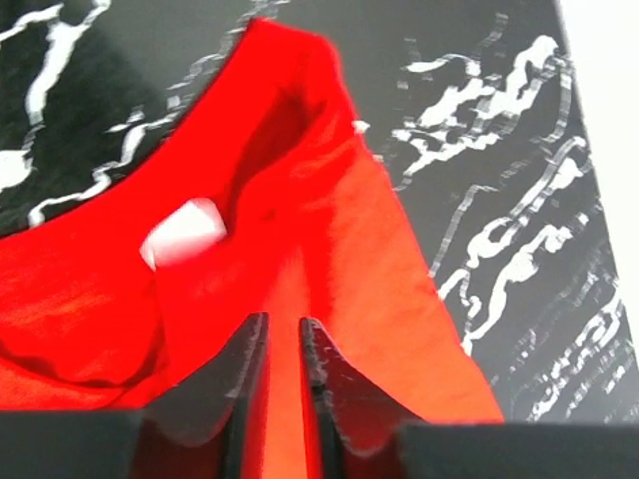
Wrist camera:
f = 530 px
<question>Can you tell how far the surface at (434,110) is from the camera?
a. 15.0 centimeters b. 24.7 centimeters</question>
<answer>b. 24.7 centimeters</answer>
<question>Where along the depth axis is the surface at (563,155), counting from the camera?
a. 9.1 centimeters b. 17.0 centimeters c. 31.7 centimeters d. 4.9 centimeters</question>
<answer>c. 31.7 centimeters</answer>
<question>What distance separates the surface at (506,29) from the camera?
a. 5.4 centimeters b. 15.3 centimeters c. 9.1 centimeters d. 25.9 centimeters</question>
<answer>d. 25.9 centimeters</answer>
